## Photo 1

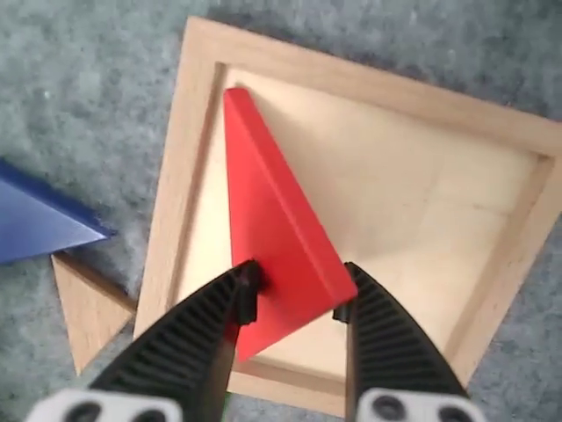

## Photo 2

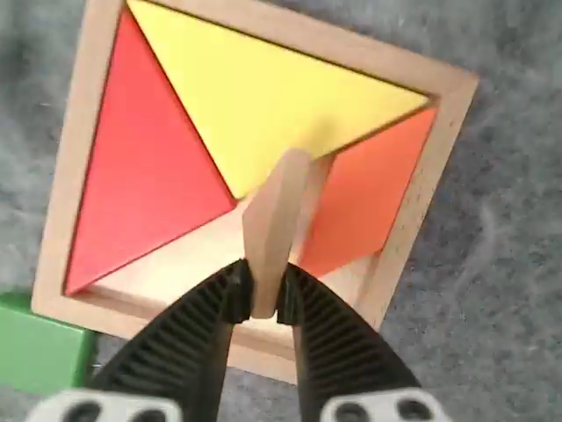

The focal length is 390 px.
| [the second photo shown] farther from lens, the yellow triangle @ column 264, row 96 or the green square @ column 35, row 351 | the green square |
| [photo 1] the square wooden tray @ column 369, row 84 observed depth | 11 cm |
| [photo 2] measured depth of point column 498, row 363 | 15 cm |
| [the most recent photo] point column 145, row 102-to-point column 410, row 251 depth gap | 2 cm |
